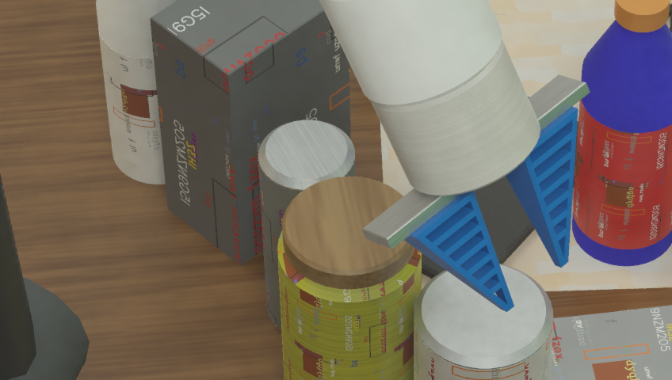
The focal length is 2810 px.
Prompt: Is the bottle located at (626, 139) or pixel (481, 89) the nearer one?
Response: Pixel (481, 89) is nearer.

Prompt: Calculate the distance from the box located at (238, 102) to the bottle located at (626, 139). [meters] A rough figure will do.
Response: That's roughly 0.2 metres.

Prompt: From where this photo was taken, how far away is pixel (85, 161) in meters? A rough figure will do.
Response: Looks like 1.7 metres.

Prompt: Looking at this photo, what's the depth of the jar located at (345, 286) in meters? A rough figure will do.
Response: I'd estimate 1.5 metres.

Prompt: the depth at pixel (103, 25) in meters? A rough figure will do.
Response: That's 1.6 metres.

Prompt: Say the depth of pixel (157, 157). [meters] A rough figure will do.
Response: 1.7 metres, roughly.

